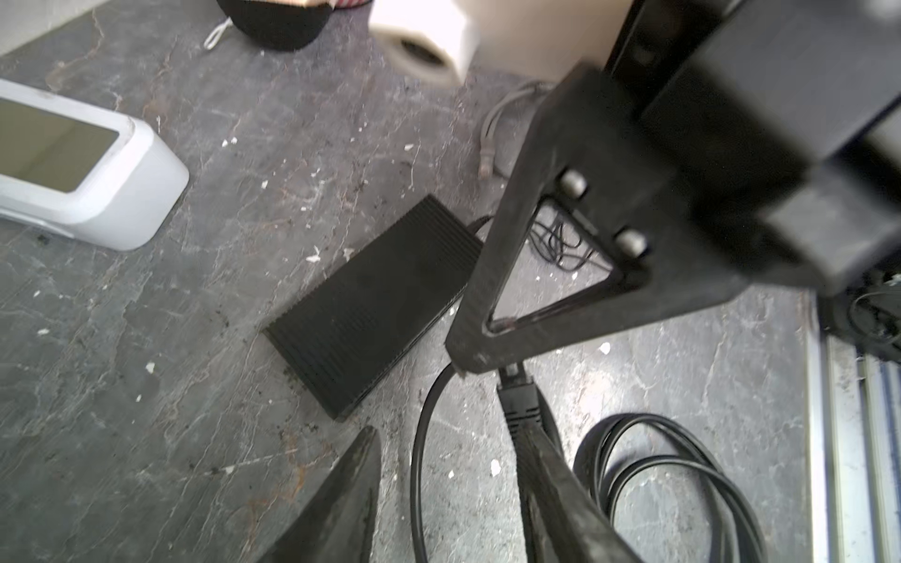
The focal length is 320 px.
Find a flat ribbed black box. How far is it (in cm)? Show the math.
Position in the image: (376, 301)
Endpoints: (358, 252), (424, 333)
Span in pixels = sqrt((424 - 358)**2 + (333 - 252)**2) = 104 px
Real span ~ 6.7 cm
Distance from the camera = focal length * real span / span in pixels = 320 * 6.7 / 104 = 20.6 cm
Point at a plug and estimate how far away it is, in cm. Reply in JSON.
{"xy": [519, 397], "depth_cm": 11.1}
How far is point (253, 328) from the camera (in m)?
0.21
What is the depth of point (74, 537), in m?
0.16
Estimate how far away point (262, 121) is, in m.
0.28
